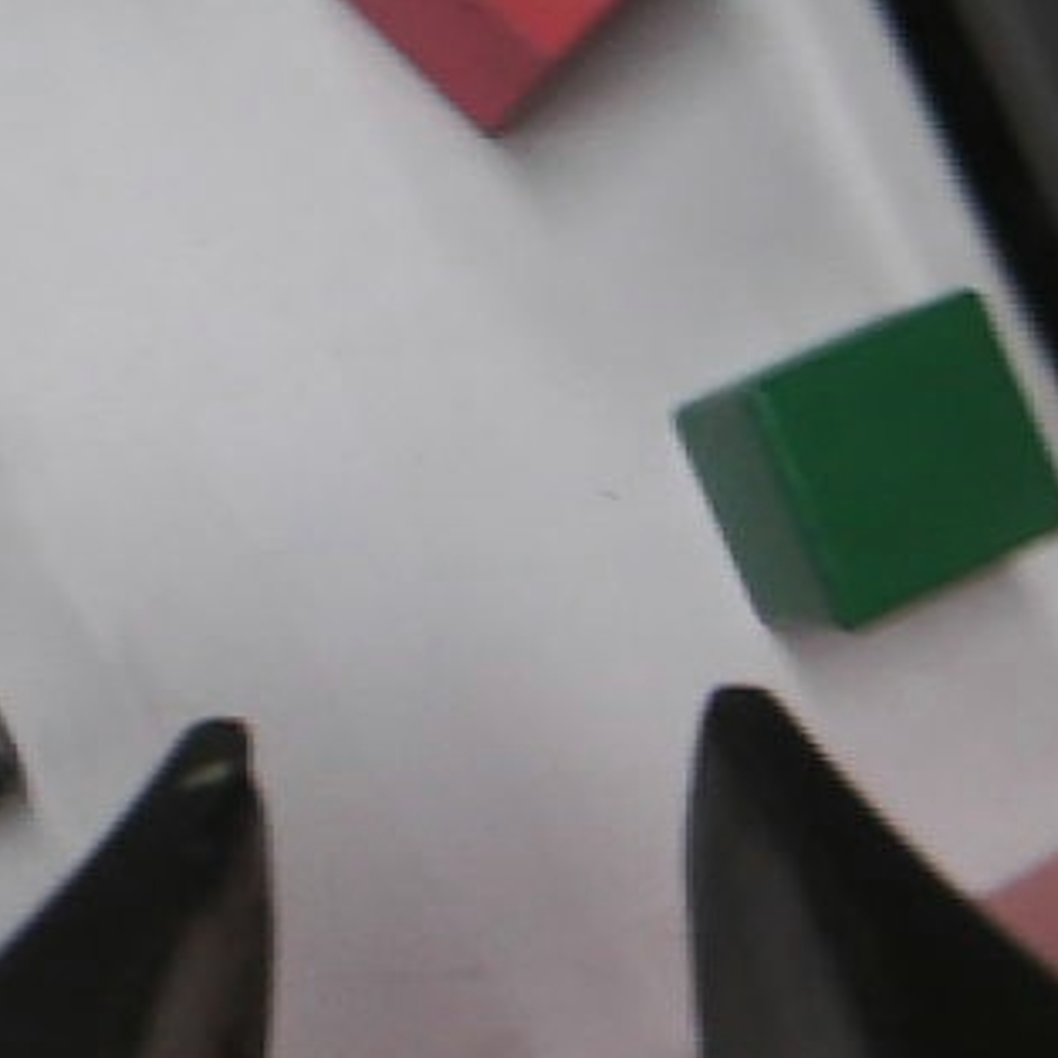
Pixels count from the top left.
### how wide the green cube located at (877,468) is, in cm? Use a full sentence.
Width-wise, the green cube located at (877,468) comes in at 6.2 cm.

### What's the camera's distance to the green cube located at (877,468), in cm? Use a full sentence.
The camera sees the green cube located at (877,468) at a depth of 29.2 cm.

